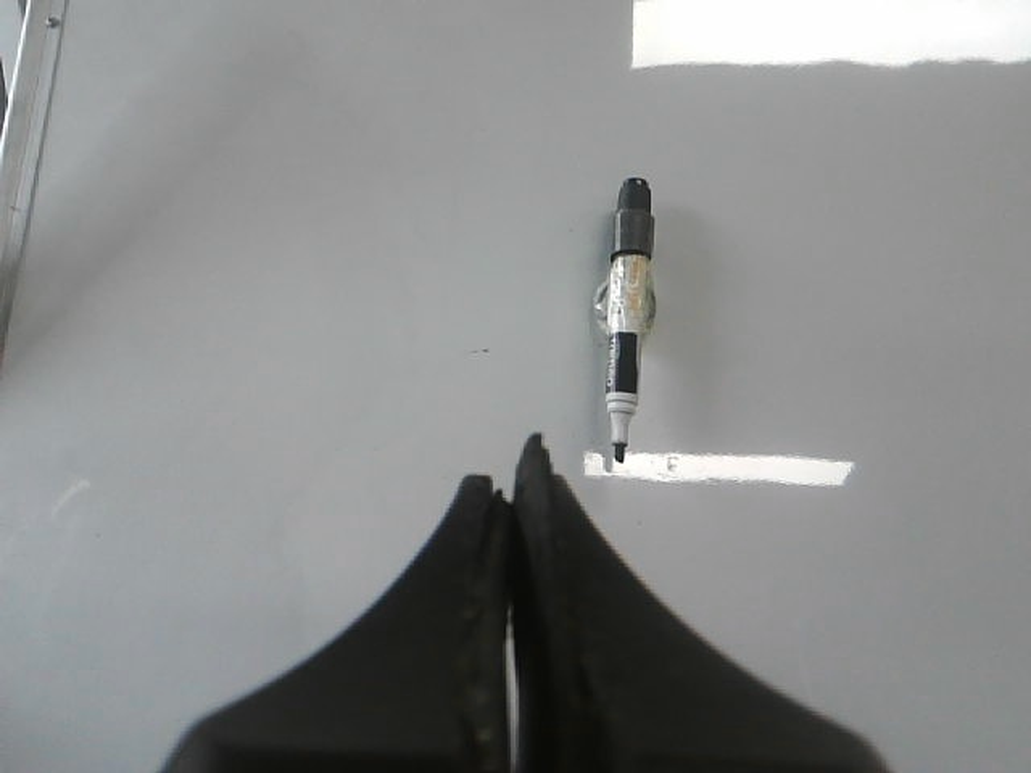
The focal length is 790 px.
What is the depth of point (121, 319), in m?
0.387
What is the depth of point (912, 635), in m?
0.352
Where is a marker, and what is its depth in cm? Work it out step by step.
Location: (632, 297)
Edge pixels: (630, 179), (630, 419)
Span in pixels = 419 - 179 = 240 px
True span: about 11.7 cm
Depth = focal length * true span / span in pixels = 790 * 11.7 / 240 = 38.5 cm
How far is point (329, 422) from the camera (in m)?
0.376
